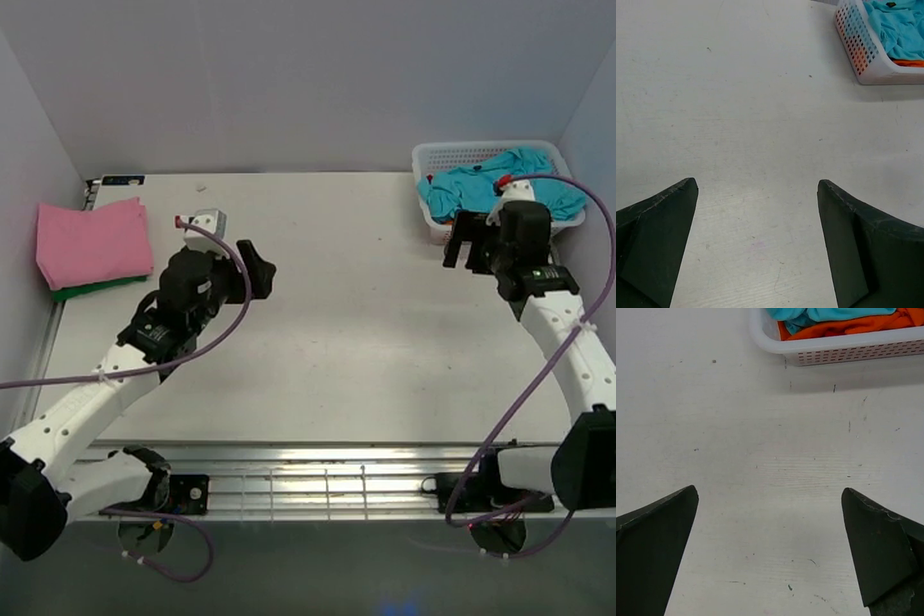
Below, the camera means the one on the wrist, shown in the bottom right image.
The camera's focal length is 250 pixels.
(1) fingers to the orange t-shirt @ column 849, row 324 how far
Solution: 233mm
